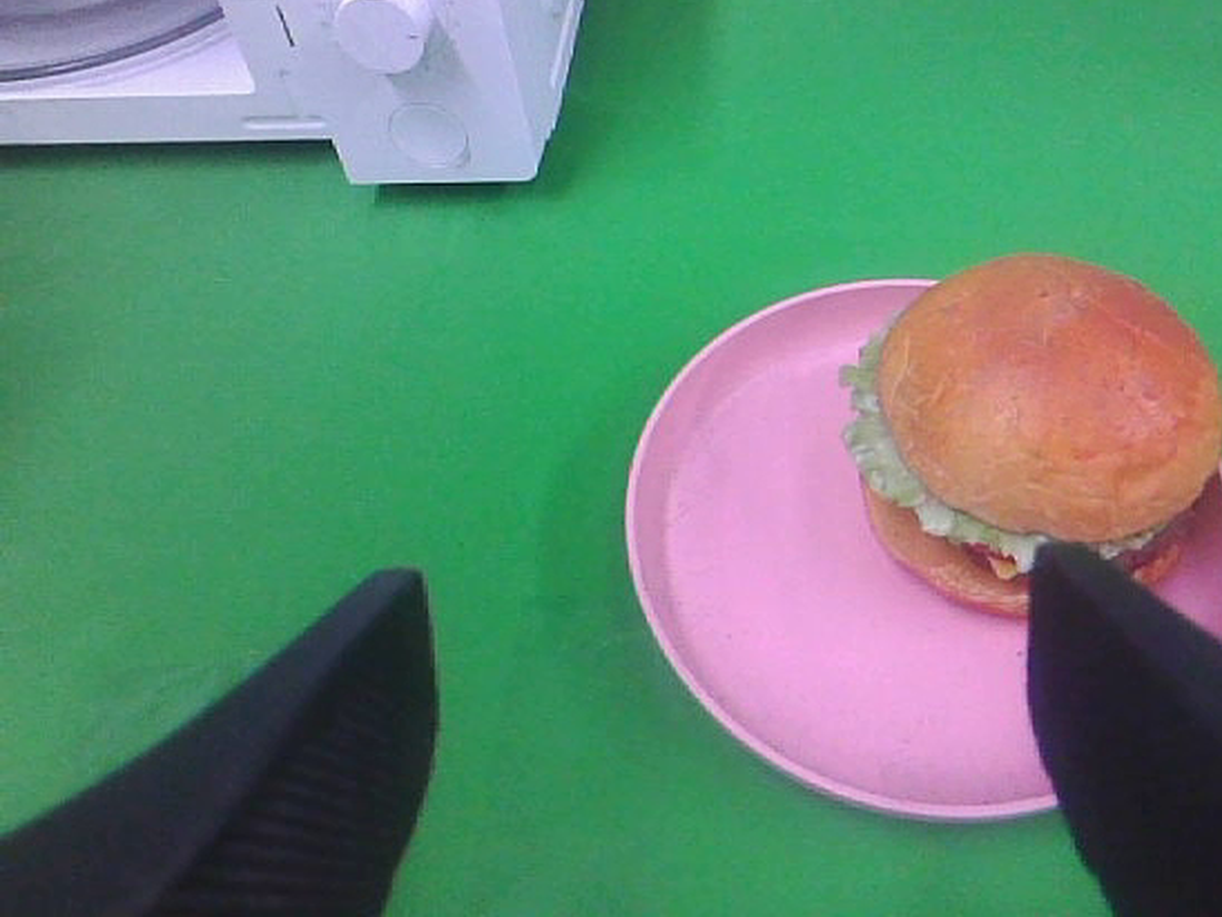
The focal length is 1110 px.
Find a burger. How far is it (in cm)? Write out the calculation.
Pixel: (1038, 404)
Endpoints: (861, 474), (1220, 384)
Size in pixels = √((1220 - 861)² + (474 - 384)²) = 370 px
Physical size ≈ 11.5 cm
Depth = focal length × physical size / size in pixels = 1110 × 11.5 / 370 = 34.5 cm
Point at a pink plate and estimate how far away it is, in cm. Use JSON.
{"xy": [875, 688], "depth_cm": 37.2}
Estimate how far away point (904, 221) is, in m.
0.52
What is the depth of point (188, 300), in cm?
51.2
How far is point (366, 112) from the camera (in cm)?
50.1
